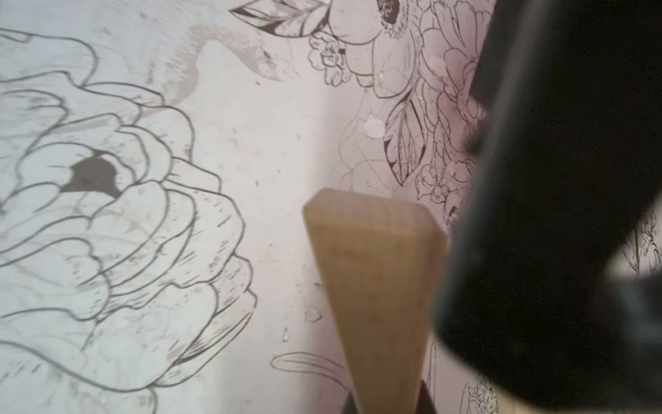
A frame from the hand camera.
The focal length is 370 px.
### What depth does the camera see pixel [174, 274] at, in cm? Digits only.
14.9

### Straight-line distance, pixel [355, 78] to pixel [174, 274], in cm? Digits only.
11.3

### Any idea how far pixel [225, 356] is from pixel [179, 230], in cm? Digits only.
4.9

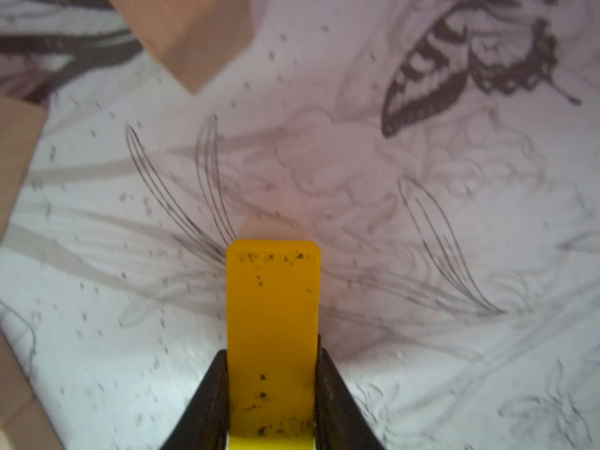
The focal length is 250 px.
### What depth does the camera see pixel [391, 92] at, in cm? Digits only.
9.2

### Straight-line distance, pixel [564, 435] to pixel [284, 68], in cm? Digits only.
17.7

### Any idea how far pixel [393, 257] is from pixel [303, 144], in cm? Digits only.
5.2

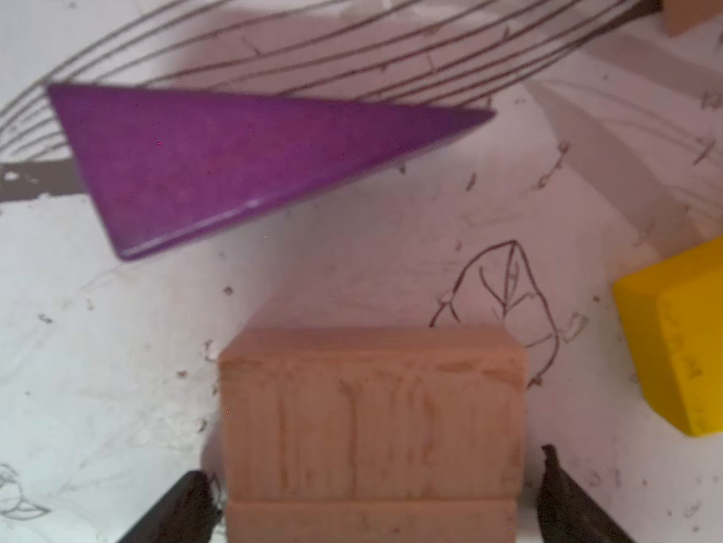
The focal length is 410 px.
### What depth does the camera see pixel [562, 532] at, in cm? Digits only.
8.4

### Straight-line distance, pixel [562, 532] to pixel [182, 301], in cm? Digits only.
9.3

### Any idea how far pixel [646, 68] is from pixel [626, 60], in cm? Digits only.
0.5

